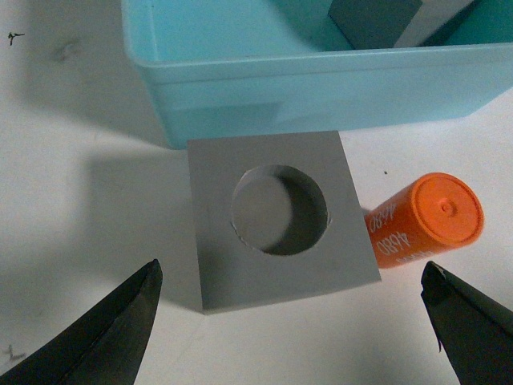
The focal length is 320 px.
In this photo, the way the cylinder must go, left or right, to reach the blue box near (243,67) is left.
Looking at the image, the cylinder is positioned relative to the blue box near (243,67) in this vertical direction: down.
